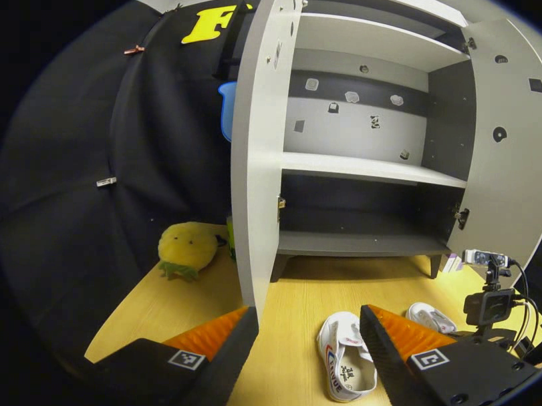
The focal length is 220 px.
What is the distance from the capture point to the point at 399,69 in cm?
49.9

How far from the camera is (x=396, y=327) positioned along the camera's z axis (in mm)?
90

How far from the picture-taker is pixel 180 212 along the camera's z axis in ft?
2.712

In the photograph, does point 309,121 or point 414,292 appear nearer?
point 414,292

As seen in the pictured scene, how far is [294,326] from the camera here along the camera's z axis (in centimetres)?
36.5

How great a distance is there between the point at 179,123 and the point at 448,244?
1004 mm

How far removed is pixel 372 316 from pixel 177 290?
1.595ft

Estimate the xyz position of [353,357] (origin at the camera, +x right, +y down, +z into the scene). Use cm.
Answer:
(12.7, 30.6, 25.6)

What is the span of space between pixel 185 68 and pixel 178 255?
79.2 centimetres

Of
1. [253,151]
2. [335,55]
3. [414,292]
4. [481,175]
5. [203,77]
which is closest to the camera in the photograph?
[253,151]

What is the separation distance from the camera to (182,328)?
0.342 meters

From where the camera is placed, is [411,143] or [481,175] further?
[411,143]

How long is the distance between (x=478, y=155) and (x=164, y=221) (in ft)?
3.553

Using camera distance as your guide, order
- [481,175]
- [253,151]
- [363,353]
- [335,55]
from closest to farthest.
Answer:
[253,151]
[363,353]
[481,175]
[335,55]

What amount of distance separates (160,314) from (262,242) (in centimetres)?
34.6

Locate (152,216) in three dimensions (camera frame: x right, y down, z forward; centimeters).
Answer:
(-51.3, 5.7, 81.8)

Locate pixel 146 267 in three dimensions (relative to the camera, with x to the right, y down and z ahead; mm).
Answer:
(-622, 340, 873)

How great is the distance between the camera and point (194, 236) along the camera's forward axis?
516 mm

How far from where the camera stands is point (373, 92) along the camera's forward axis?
1.801 feet

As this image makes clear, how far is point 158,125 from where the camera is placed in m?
0.728

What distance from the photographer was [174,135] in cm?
74.1

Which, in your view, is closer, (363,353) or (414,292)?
(363,353)

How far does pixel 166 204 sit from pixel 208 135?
0.352 m
